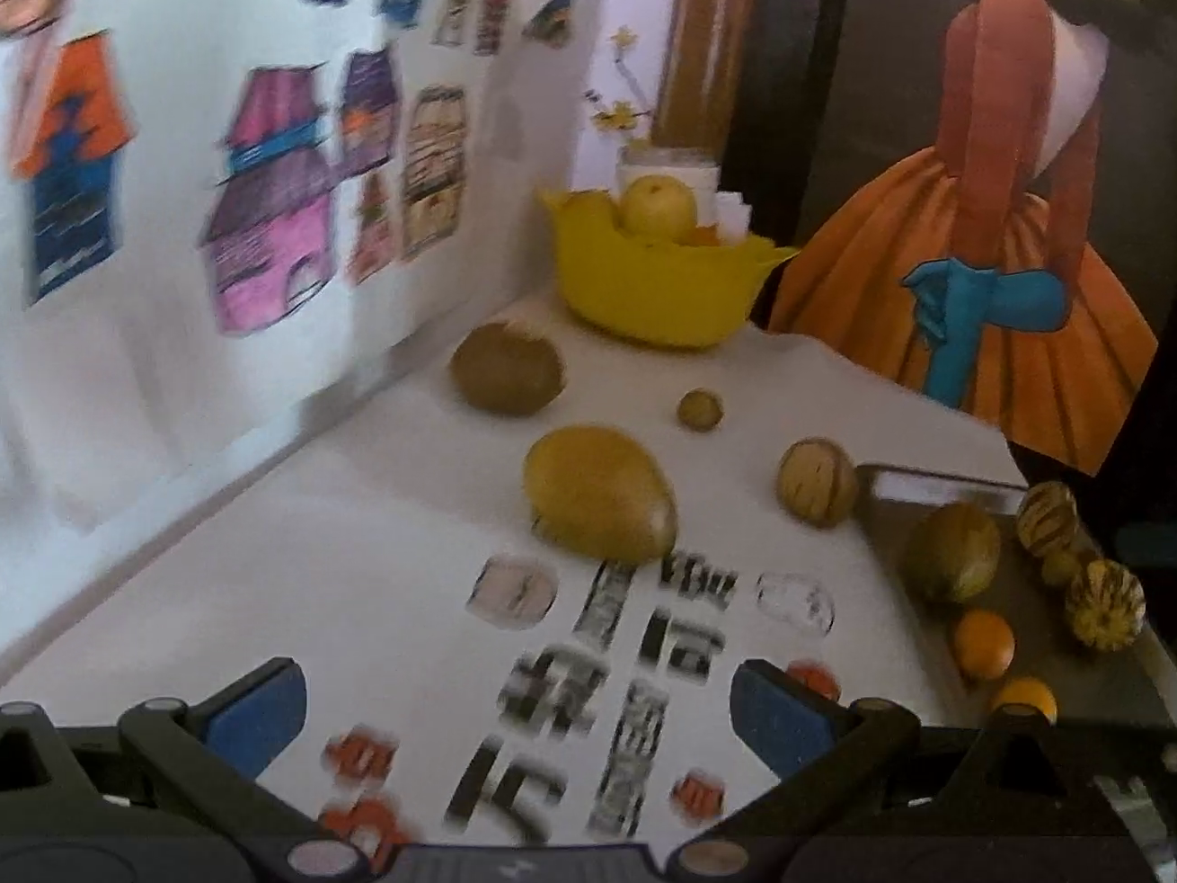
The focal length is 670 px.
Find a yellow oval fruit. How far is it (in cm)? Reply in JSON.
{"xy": [599, 494], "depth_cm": 27.0}
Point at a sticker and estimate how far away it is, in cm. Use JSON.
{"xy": [269, 226], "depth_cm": 24.5}
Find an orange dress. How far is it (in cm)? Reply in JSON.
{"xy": [1058, 393], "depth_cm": 71.4}
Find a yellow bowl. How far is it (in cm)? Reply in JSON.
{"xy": [649, 291], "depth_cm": 47.6}
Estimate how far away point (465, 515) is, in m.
0.307
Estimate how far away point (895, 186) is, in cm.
67.9
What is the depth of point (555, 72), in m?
0.469
